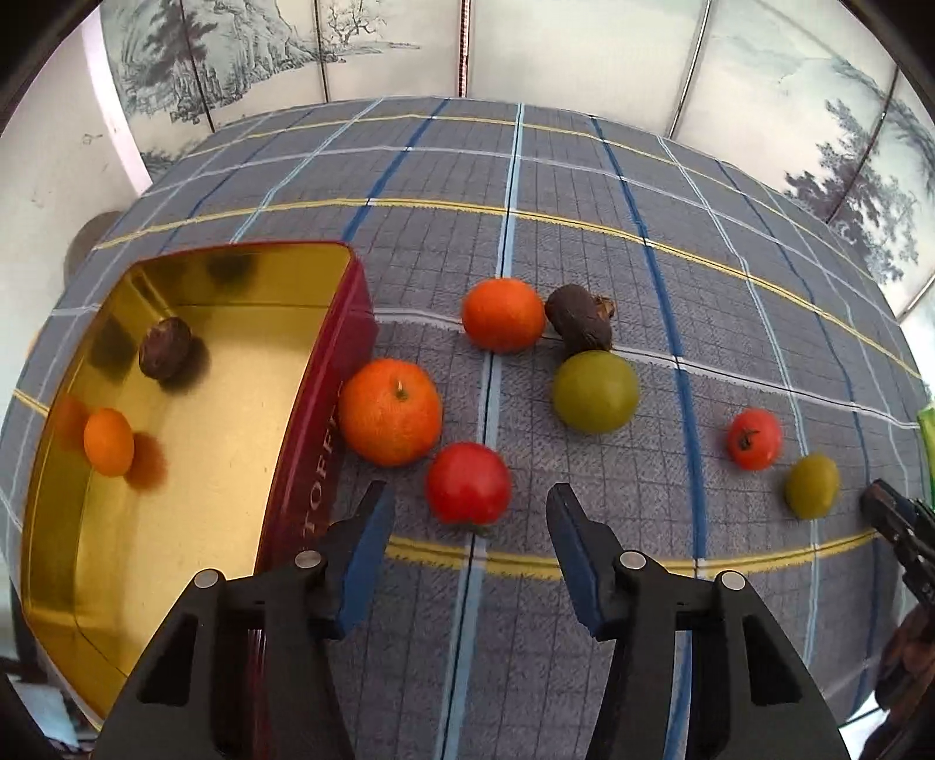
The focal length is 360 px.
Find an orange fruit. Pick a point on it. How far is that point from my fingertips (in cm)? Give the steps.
Where the fingertips would meet: at (468, 489), depth ~ 13.1 cm
Orange fruit: at (391, 404), depth ~ 12.2 cm
Ahead = object depth - fingertip depth = 12.2 - 13.1 = -0.9 cm
Right of the fingertips ~ -2.6 cm
Down from the fingertips ~ -3.2 cm
Total distance = sqrt(ahead**2 + right**2 + down**2) = sqrt((-0.9)**2 + (-2.6)**2 + (-3.2)**2) = 4.2 cm
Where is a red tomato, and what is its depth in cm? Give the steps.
Location: (468, 484)
Edges: (426, 480), (510, 486)
Apparent span = sqrt((510 - 426)**2 + (486 - 480)**2) = 84 px
Actual span ~ 3.0 cm
Depth = focal length * actual span / apparent span = 360 * 3.0 / 84 = 12.9 cm
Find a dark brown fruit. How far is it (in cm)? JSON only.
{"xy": [579, 315], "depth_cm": 14.6}
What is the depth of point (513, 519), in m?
0.135
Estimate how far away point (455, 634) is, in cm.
11.4
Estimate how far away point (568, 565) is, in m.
0.088
